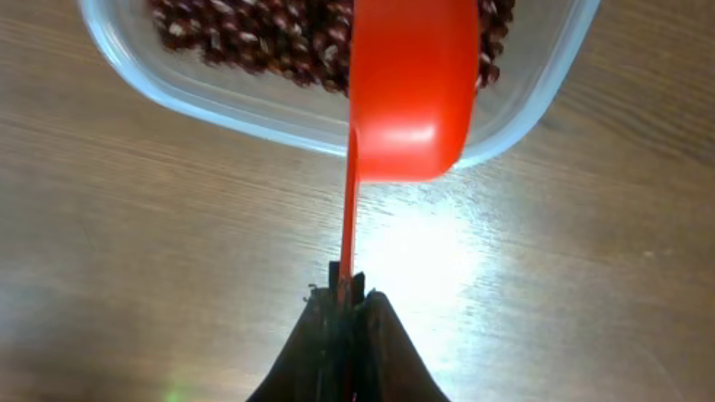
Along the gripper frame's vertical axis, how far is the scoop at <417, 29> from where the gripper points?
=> You'd move 5.4 cm up.
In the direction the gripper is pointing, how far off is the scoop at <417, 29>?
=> 1.3 cm more.
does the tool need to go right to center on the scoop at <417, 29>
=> Yes.
